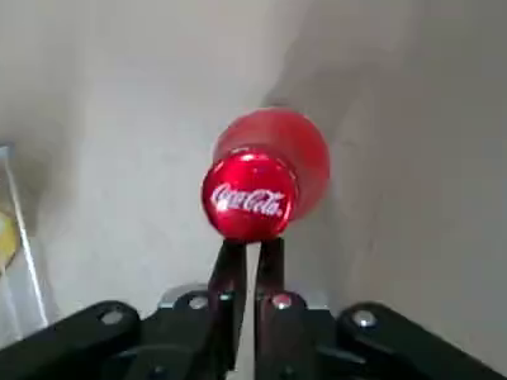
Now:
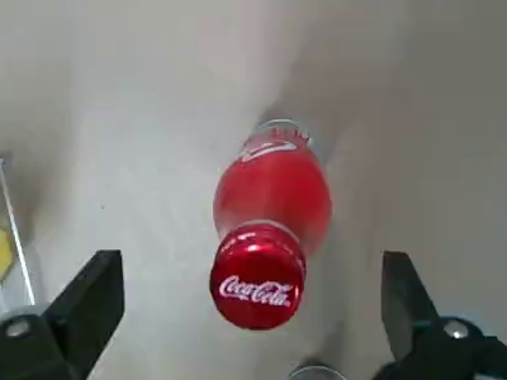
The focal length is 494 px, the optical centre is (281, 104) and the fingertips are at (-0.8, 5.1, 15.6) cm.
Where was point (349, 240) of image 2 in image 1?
[348, 228]
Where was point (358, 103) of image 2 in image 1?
[358, 91]
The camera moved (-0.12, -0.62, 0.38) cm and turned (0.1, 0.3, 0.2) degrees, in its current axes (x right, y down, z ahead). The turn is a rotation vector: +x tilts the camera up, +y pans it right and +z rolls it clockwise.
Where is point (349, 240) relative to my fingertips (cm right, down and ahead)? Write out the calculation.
In image 1: (348, 228)
Lens distortion: small
With the camera's turn undone = (348, 228) rotated by (-0.1, -0.3, -0.2) degrees = (346, 229)
Shift in y = 229 - 240 = -11 px
Pixels from centre = 229 - 104 = 125 px
Depth = (focal length * move down - pixels from centre * move ahead) / shift = (494 * (-0.62) - 125 * 0.38) / (-11) = (-306.28 - 47.5) / (-11) = -353.78 / (-11) = 32.2 cm
Right of the camera = (x - centre x) * depth / focal length = (349 - 281) * 32.2 / 494 = 4.4 cm
Down from the camera = (y - centre y) * depth / focal length = (240 - 104) * 32.2 / 494 = 8.9 cm
From the fingertips = (right, down, depth) - fingertips = (4.4, 8.9, 32.2) - (-0.8, 5.1, 15.6) = (5.2, 3.8, 16.6) cm
Is that point where the fingertips would close? no
